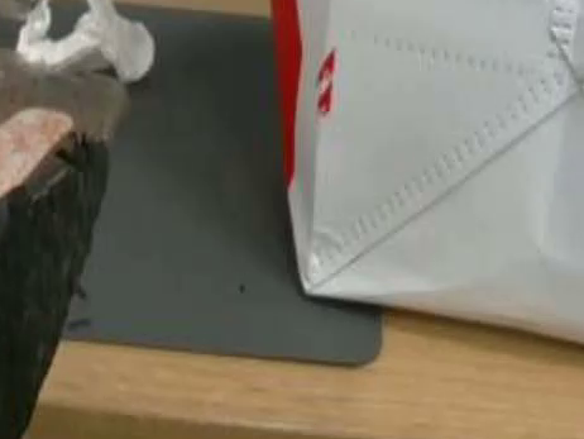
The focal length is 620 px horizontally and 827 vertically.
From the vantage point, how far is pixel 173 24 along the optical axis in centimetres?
59.3

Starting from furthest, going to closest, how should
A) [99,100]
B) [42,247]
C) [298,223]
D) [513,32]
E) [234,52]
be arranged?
[234,52] → [99,100] → [298,223] → [513,32] → [42,247]

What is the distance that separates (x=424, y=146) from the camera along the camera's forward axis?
0.873ft

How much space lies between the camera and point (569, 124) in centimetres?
24.7

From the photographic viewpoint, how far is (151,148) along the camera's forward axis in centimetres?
41.3

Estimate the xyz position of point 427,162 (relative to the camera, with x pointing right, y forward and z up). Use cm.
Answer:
(6.0, 26.7, 1.9)

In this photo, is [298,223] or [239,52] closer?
[298,223]

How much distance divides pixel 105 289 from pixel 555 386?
0.22m

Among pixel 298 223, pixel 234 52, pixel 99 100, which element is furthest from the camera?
pixel 234 52

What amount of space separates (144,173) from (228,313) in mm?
120

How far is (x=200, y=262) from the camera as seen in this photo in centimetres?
32.9

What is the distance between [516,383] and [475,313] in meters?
0.03

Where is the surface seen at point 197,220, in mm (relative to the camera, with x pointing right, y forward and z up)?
(-53, 356, 0)

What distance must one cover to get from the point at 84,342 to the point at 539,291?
0.671 feet

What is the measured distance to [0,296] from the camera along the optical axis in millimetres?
92

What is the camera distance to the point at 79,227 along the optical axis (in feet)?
0.38

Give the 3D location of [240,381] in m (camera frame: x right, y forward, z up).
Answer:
(-0.022, 0.271, -0.052)

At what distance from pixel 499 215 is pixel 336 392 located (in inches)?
3.62

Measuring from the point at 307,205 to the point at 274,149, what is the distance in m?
0.13

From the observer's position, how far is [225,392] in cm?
26.6

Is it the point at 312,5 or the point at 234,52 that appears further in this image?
the point at 234,52

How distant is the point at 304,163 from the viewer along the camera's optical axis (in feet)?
0.96
